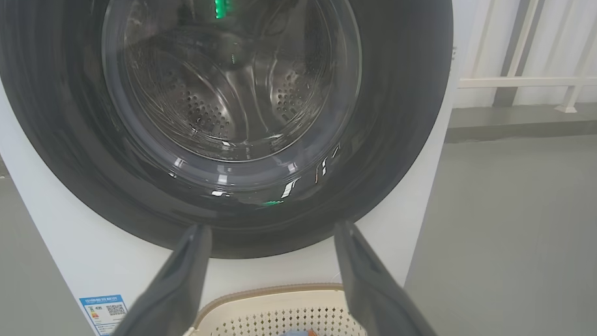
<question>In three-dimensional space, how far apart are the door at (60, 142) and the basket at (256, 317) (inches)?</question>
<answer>Roughly 14.3 in.</answer>
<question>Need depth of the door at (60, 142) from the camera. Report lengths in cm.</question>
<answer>Roughly 32.6 cm.</answer>
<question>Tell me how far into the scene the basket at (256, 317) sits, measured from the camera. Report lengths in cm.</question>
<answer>Roughly 49.5 cm.</answer>
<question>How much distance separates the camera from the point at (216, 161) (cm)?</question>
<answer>Roughly 44.0 cm.</answer>
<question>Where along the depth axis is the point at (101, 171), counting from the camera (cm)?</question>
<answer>Roughly 35.2 cm.</answer>
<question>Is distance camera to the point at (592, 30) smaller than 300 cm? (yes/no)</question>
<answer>Yes.</answer>
